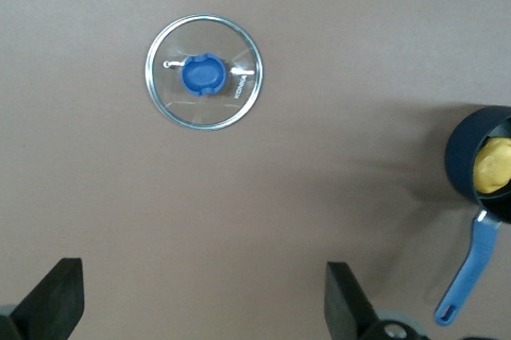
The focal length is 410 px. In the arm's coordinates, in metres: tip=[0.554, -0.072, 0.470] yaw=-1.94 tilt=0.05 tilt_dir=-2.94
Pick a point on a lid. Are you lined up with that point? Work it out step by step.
Lid: at (204, 66)
Going straight down, the gripper lands at: (216, 131)
Error right in the picture ≈ -0.013 m
Error up in the picture ≈ 0.098 m
Picture right, in the arm's axes = (cos(yaw), sin(yaw)) = (cos(-1.94), sin(-1.94)) = (-0.361, -0.933)
Picture up, in the arm's axes = (-sin(yaw), cos(yaw)) = (0.933, -0.361)
Move = error right × picture right + error up × picture up = -0.013 × (-0.361, -0.933) + 0.098 × (0.933, -0.361) = (0.096, -0.023) m
Target = tip + move = (0.554, -0.072) + (0.096, -0.023) = (0.650, -0.095) m
Length of the move = √(0.096² + (-0.023)²) = 0.099 m
Lined up (within 0.02 m)? 0.099 ≥ 0.02, so no
